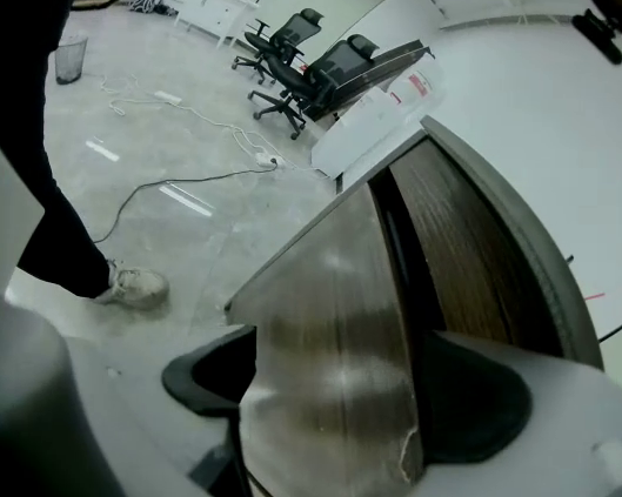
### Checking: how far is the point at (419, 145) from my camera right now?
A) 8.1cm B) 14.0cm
B)

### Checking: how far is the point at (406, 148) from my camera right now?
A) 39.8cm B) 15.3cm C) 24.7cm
B)

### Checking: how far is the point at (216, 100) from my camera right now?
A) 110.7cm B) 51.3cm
A)

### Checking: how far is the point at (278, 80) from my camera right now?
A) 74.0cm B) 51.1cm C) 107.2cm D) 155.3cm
C)

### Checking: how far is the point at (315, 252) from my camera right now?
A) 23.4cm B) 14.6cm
A)

